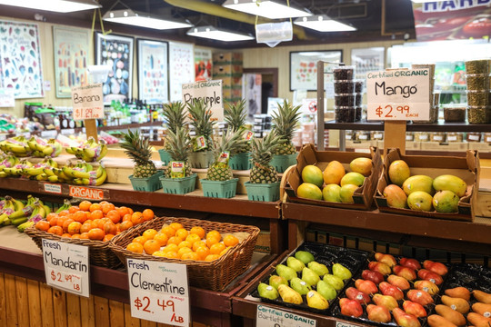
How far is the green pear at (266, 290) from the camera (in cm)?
197.0
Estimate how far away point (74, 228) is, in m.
2.584
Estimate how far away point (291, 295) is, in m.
1.914
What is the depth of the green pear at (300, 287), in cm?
198.8
